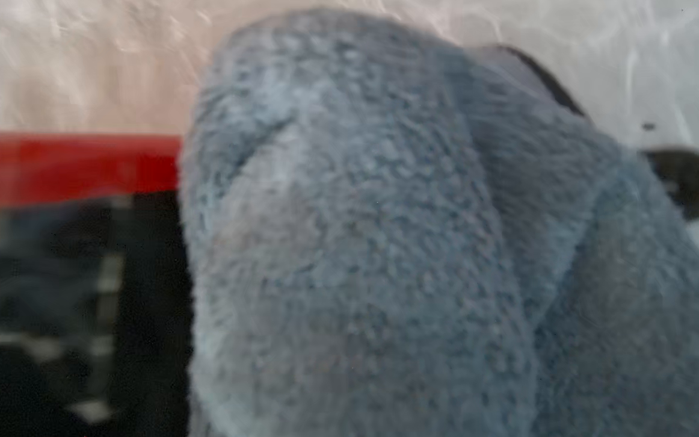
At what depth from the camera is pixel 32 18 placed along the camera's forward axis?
10.11 inches

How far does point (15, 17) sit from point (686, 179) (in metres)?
0.385

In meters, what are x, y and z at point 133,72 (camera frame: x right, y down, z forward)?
(-0.115, -0.072, 0.204)

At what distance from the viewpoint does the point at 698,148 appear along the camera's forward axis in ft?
0.320

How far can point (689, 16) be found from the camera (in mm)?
96

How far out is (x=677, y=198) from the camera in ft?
0.321

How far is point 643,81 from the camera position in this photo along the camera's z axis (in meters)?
0.101

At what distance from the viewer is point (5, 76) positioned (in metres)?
0.278

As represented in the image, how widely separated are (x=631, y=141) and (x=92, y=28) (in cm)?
26.5

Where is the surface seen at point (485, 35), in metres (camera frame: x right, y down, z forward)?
(0.041, -0.052, 0.119)

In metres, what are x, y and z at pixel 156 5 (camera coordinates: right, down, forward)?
(-0.099, -0.102, 0.193)

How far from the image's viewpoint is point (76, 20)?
0.752 feet

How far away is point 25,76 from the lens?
0.263m

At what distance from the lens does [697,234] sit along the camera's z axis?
0.326ft
